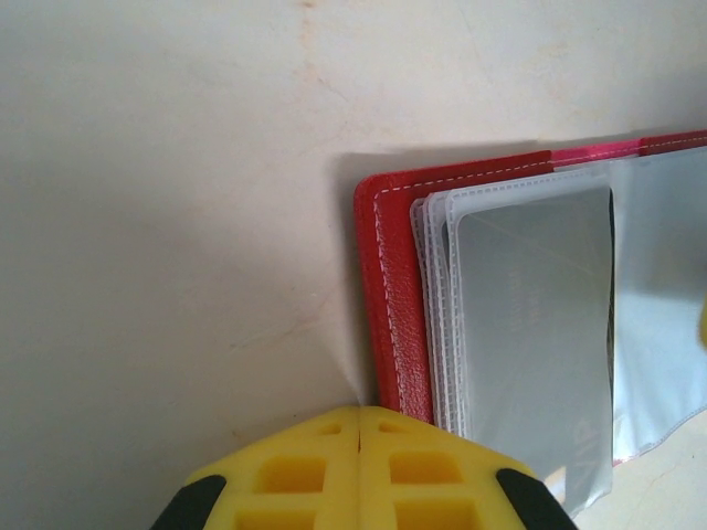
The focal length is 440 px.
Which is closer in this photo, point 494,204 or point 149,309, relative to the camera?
point 149,309

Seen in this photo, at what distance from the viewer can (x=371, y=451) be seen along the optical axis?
7.0 centimetres

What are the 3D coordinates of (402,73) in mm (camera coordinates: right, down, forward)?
(9, -36, 83)

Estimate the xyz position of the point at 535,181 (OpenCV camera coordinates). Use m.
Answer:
(0.042, -0.019, 0.100)

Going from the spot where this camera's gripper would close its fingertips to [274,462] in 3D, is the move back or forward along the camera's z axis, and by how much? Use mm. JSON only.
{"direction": "back", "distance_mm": 24}

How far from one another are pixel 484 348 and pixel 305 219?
0.050 metres

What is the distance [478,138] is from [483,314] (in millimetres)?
38

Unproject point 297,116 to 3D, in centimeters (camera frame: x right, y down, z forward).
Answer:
(-1.0, -2.5, 7.3)

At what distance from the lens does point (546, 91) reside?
103 millimetres

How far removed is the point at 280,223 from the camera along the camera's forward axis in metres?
0.074

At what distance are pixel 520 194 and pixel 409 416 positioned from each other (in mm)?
54

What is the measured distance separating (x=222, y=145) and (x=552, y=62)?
82mm

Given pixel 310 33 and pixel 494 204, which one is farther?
pixel 494 204

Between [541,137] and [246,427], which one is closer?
[246,427]

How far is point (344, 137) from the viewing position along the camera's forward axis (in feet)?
0.257

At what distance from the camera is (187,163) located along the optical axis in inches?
2.59

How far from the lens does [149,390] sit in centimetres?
6.7

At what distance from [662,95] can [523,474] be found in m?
0.125

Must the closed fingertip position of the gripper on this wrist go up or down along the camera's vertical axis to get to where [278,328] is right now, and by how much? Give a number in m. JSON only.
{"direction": "up", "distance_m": 0.024}

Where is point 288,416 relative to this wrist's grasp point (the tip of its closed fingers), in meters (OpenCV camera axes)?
(-0.014, -0.007, -0.014)

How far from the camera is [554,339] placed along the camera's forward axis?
0.111 metres

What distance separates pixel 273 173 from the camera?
0.073 m

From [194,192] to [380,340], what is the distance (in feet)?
0.140

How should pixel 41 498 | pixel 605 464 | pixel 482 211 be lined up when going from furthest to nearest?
pixel 605 464, pixel 482 211, pixel 41 498

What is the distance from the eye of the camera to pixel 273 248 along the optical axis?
0.074 meters

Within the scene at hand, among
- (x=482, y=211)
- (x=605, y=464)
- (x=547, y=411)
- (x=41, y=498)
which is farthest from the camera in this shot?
(x=605, y=464)

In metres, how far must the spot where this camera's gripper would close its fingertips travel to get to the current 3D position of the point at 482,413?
0.028
